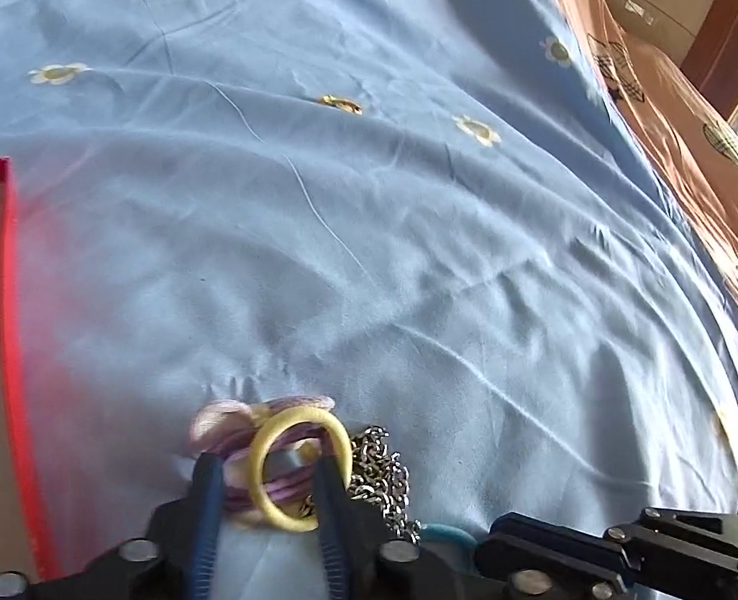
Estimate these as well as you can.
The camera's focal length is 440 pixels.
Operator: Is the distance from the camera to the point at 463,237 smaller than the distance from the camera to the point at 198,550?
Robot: no
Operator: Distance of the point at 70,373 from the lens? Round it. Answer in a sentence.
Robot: The distance from the camera to the point at 70,373 comes out to 0.13 metres.
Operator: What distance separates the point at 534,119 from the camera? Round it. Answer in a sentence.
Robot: The estimated depth of the point at 534,119 from the camera is 0.48 metres.
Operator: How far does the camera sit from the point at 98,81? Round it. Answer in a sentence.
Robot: From where the picture was taken, the point at 98,81 is about 0.23 metres away.
